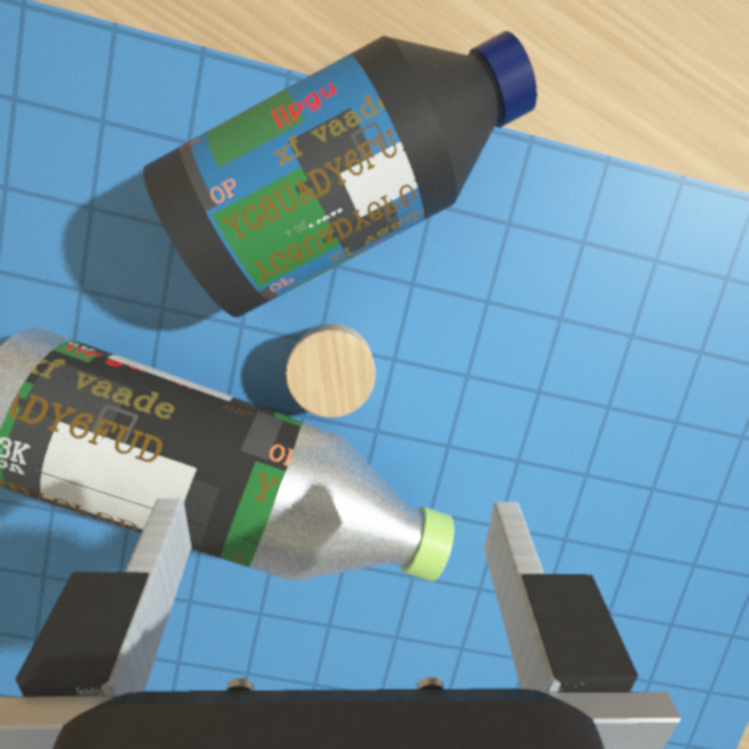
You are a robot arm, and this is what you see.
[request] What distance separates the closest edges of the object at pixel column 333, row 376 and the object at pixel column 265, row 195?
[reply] 2.0 centimeters
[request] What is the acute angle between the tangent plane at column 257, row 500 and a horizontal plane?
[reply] 15 deg
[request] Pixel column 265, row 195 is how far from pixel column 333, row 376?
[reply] 8.3 centimeters
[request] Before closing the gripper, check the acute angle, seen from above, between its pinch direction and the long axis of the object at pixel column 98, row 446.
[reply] 19 deg
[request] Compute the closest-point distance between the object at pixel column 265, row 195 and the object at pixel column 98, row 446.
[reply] 3.4 centimeters
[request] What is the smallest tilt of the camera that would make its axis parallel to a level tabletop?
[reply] 78 deg
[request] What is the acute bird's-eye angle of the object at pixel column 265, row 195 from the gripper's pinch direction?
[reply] 29 deg
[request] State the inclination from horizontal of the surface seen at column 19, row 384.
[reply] 37 deg
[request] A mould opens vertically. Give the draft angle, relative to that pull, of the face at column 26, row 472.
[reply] 72 deg
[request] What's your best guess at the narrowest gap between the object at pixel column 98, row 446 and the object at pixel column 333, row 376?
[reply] 0.5 centimeters
